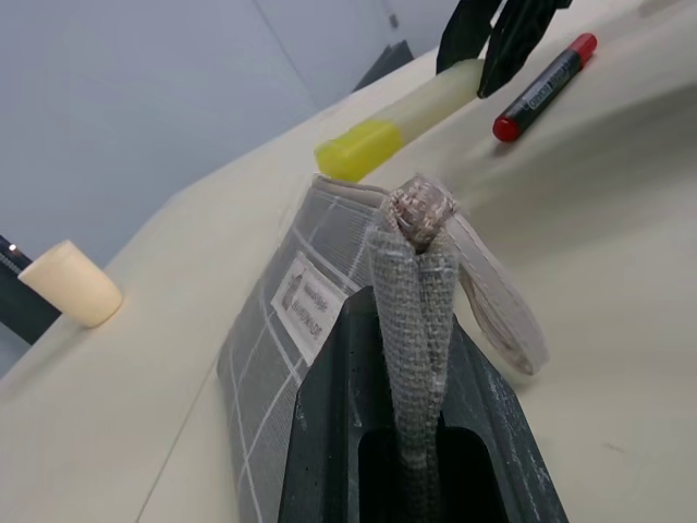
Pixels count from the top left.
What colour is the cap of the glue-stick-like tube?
The cap is yellow.
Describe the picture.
A black gripper holds part of a grey grid-patterned fabric item on a pale table, with a red-capped marker, a yellow-capped tube held by another black gripper, and a cream cylindrical object nearby.
how much deeper in the frame is the white label @ [309, 295] than the spot @ [414, 293]
In centimetres, please.
10.1 cm more distance.
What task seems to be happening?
Putting items into a pouch, it seems.
